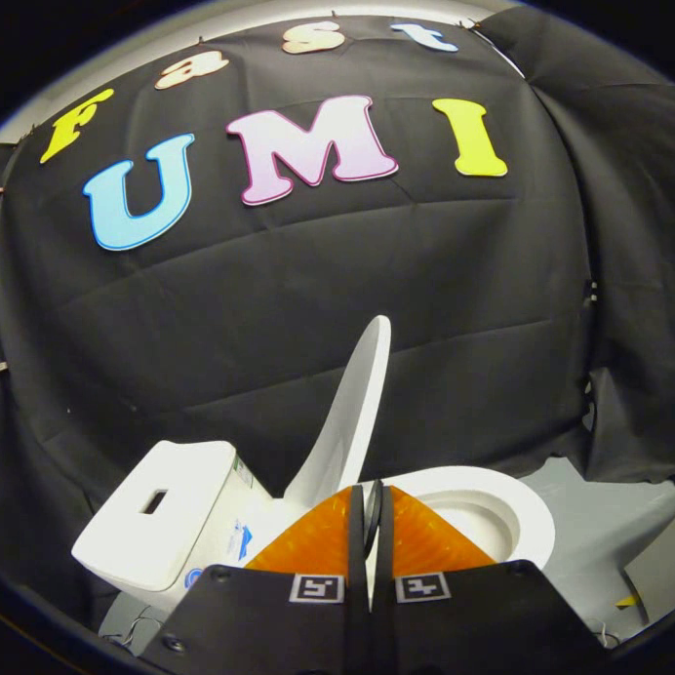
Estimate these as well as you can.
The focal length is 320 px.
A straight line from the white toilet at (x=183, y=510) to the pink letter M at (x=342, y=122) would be 93.3 cm long.
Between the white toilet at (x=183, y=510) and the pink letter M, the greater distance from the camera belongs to the pink letter M.
